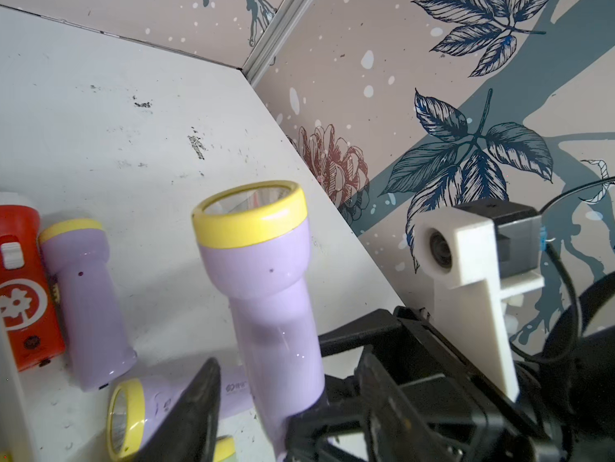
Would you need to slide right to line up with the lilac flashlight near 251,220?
No
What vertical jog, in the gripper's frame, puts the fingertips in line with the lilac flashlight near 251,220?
Up: 4.4 cm
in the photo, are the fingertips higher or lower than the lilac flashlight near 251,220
Lower
